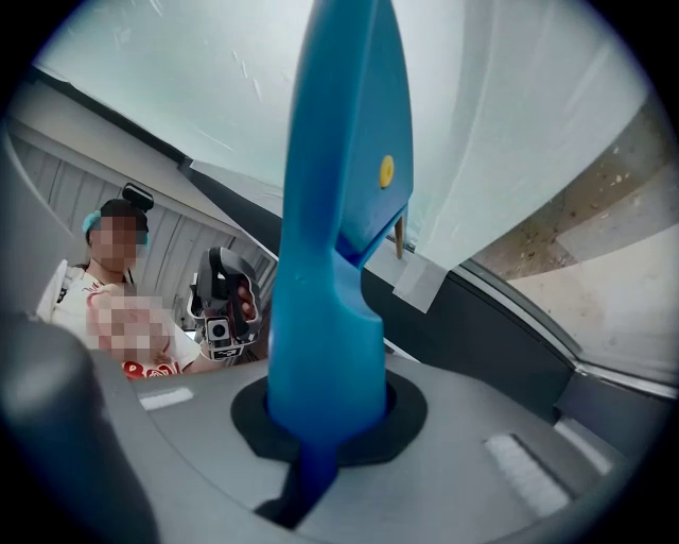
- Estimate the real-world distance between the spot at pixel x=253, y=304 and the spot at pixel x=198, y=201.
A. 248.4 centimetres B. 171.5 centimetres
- B. 171.5 centimetres
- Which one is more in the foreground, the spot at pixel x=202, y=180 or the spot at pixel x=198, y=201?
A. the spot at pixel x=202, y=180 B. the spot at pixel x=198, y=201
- A. the spot at pixel x=202, y=180
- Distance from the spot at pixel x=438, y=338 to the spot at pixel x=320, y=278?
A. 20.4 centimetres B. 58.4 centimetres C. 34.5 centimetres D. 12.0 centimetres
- A. 20.4 centimetres
